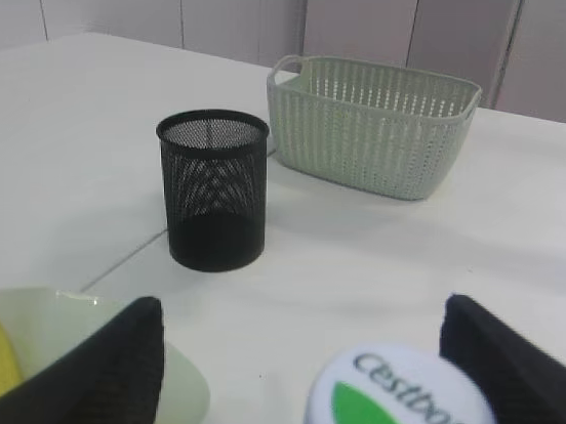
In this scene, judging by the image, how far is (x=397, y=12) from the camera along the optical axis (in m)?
1.754

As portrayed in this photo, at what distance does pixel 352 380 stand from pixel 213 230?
308 millimetres

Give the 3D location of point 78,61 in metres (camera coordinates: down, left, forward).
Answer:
(-0.268, 0.365, 0.908)

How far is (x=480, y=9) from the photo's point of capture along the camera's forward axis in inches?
64.49

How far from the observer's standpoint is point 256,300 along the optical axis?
38.4cm

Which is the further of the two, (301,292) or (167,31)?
(167,31)

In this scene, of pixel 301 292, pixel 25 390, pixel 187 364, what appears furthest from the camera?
pixel 301 292

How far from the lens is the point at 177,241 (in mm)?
407

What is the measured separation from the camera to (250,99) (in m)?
0.786

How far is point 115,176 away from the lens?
0.543 m

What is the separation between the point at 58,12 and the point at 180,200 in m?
0.784

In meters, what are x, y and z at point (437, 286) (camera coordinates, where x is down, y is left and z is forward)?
(0.060, -0.125, 0.410)

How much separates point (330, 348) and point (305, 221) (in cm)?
16.4

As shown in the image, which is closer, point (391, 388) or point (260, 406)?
point (391, 388)

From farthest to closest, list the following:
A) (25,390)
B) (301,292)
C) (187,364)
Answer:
(301,292) → (187,364) → (25,390)

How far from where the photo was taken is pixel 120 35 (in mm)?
1128

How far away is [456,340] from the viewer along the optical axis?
109 millimetres

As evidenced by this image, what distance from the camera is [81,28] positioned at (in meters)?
1.034

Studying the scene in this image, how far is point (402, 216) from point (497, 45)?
142.2 centimetres

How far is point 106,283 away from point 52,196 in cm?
15.8

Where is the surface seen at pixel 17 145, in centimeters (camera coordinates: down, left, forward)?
(-7.7, 30.7, 59.4)

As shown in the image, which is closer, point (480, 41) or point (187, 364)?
point (187, 364)

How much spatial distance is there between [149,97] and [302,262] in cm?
46.0
